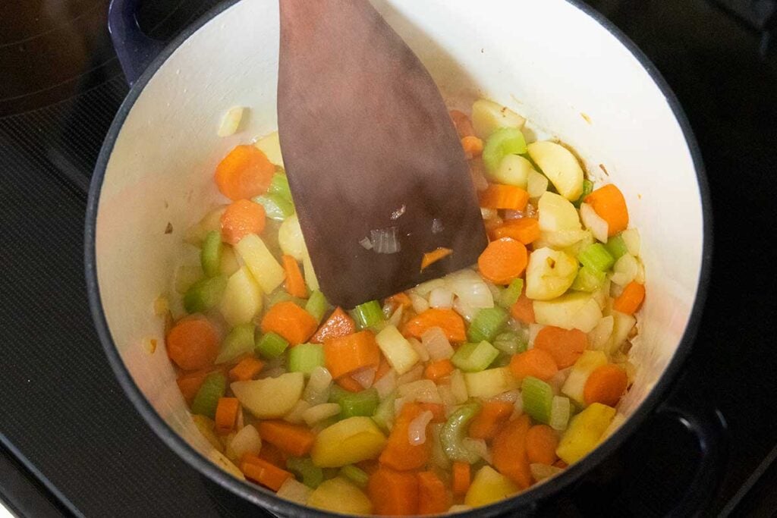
Input: Judging from the image, how far is the diced carrot at [513, 451] from the green celery piece at [459, 433]?
Output: Best guess: 0.9 inches.
Input: Not the pixel distance, the real one: how far is pixel [404, 232] from the diced potato at [347, 443]?
Output: Roughly 4.0 inches in a straight line.
Input: Camera-to-pixel [526, 329] range?
Output: Close to 19.9 inches.
Input: Between pixel [461, 373] and pixel [28, 415], how far is it?
Output: Approximately 6.9 inches.
Input: distance from camera to the diced potato at [347, 443]?
Output: 18.1 inches from the camera.
Input: How far does the camera sit from pixel [461, 373]?
Output: Approximately 19.4 inches.
